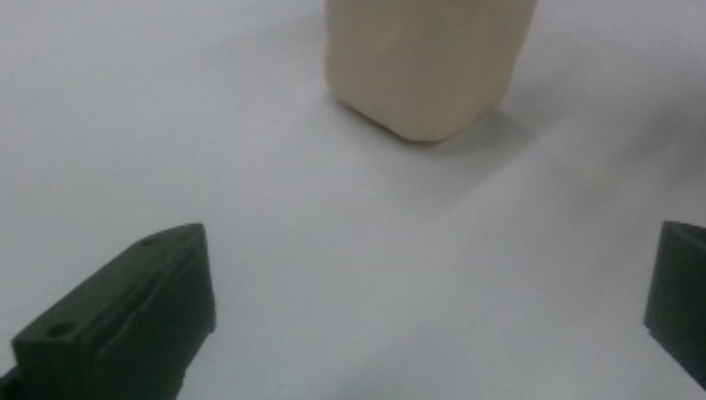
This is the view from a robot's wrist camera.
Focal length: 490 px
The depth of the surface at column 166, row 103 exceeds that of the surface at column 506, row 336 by 0.086m.
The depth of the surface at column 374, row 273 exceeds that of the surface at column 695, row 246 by 0.106m.
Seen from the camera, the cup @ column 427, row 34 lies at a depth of 0.197m.
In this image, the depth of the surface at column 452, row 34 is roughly 0.196m.
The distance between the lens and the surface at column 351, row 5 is 0.213m.
